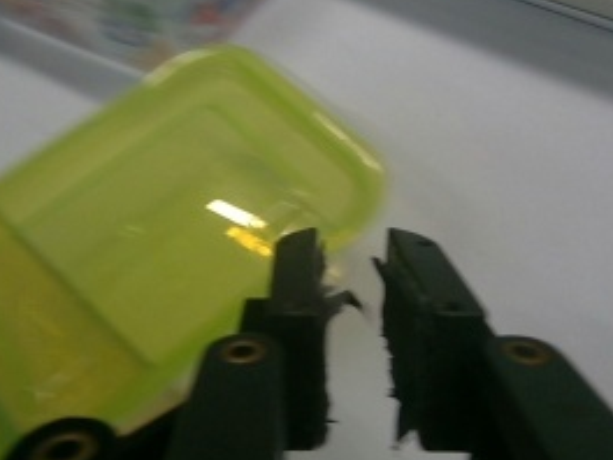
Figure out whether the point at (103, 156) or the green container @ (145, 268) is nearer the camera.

The green container @ (145, 268).

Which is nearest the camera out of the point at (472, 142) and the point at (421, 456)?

The point at (421, 456).

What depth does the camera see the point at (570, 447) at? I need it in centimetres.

Approx. 5.2 centimeters.

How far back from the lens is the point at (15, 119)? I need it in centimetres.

Approx. 28.6 centimeters.

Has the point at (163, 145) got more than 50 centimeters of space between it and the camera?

No.

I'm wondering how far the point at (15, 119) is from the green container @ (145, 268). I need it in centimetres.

Approx. 14.2 centimeters.

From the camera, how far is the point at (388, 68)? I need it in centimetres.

Approx. 25.6 centimeters.

